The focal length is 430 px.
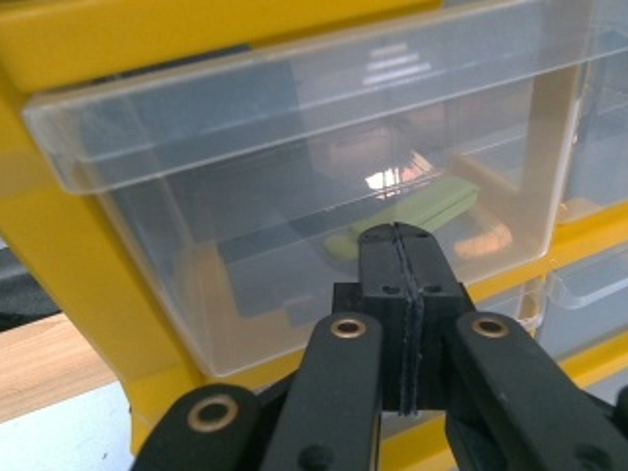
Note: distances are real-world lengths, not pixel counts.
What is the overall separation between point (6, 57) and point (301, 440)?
69 mm

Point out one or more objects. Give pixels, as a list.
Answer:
- clear drawer (324, 185)

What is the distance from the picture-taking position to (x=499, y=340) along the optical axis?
0.07 m

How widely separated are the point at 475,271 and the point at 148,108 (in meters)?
0.10

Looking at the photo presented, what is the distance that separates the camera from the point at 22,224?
7.9 centimetres

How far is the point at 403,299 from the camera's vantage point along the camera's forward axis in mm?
81

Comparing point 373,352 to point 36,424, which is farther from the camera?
point 36,424

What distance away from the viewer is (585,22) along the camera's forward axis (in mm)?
92

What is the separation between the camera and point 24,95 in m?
0.07

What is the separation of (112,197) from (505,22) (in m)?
0.09

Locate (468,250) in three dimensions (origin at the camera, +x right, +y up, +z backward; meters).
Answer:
(0.046, -0.004, -0.124)

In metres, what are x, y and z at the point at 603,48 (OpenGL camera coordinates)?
(0.069, 0.045, -0.096)

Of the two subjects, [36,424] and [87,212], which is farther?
[36,424]

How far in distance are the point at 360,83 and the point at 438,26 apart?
2.0 cm

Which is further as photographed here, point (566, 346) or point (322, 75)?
point (566, 346)

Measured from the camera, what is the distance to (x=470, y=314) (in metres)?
0.08

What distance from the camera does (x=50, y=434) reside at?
0.838 ft

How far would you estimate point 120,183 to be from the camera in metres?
0.07
